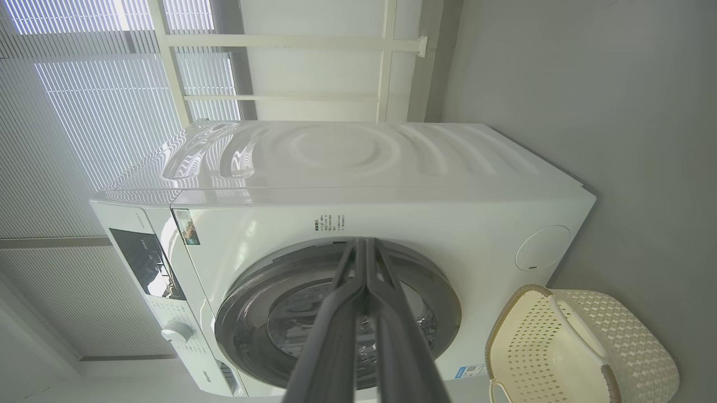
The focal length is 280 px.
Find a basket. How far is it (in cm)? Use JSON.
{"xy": [551, 347], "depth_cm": 59.1}
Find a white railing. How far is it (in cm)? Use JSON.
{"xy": [389, 45], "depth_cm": 114.5}
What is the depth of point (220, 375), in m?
0.669
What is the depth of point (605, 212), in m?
0.470
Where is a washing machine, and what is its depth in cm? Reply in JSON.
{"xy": [232, 216], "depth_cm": 41.0}
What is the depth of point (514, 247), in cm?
50.6
